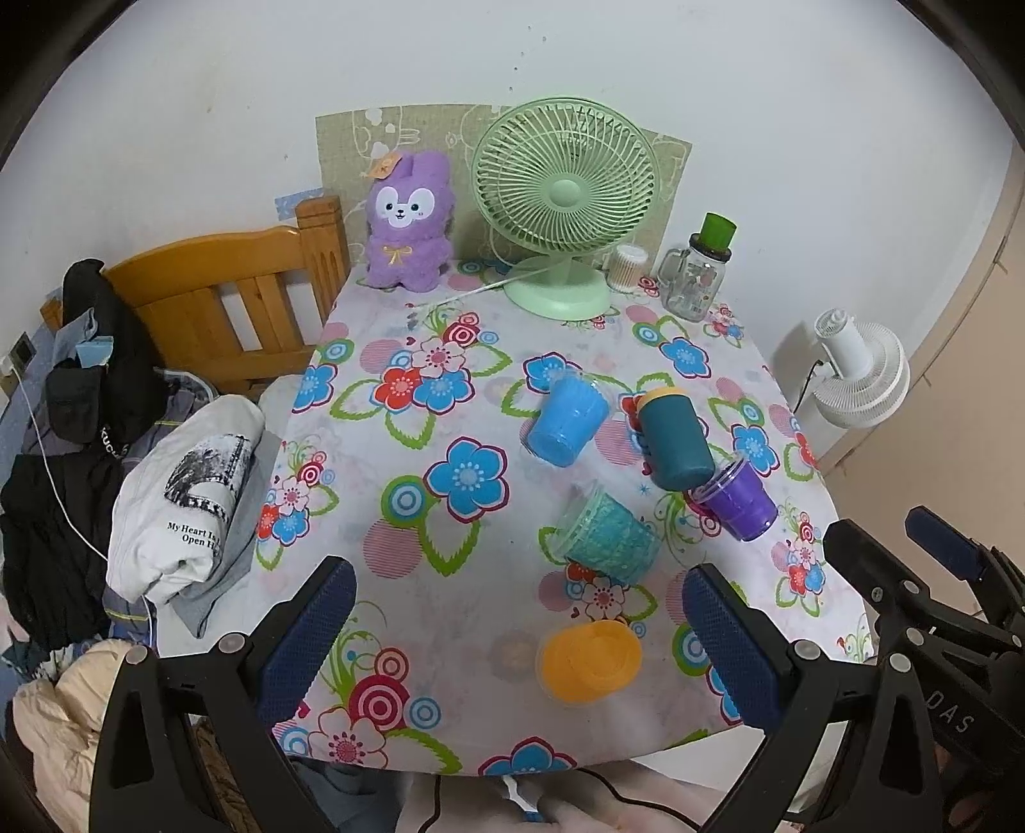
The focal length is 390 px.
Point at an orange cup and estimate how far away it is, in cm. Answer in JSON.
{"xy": [590, 660], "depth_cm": 23.3}
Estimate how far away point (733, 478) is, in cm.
34.1
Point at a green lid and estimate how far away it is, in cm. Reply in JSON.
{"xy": [717, 232], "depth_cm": 47.3}
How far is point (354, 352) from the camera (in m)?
0.482
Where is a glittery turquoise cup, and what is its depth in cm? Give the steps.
Pixel: (609, 536)
Edges: (587, 569), (631, 512)
Span in the image = sqrt((631 - 587)^2 + (569 - 512)^2) = 72 px
Actual span ≈ 6.0 cm
Distance from the camera = focal length * actual span / span in the image = 390 * 6.0 / 72 = 32.5 cm
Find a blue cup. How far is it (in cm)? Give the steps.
Pixel: (567, 420)
Edges: (552, 464), (587, 379)
Span in the image = sqrt((587 - 552)^2 + (464 - 379)^2) = 92 px
Actual span ≈ 9.3 cm
Distance from the camera = focal length * actual span / span in the image = 390 * 9.3 / 92 = 39.4 cm
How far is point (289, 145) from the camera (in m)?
0.403
